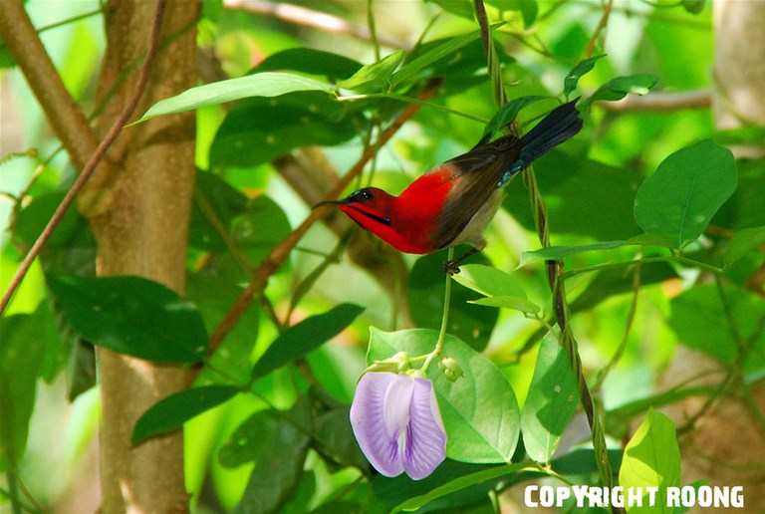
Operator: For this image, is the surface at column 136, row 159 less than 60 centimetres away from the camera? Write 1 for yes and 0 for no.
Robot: 0
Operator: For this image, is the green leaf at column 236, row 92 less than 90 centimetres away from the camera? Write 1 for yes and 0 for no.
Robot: 1
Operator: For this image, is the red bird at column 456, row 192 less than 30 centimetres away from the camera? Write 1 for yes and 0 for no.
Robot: 0
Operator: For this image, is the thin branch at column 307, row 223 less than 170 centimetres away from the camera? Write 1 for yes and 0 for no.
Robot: 1
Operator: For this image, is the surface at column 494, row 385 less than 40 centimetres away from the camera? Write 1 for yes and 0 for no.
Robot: 0
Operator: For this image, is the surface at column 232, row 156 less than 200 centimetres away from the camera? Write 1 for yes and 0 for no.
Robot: 1
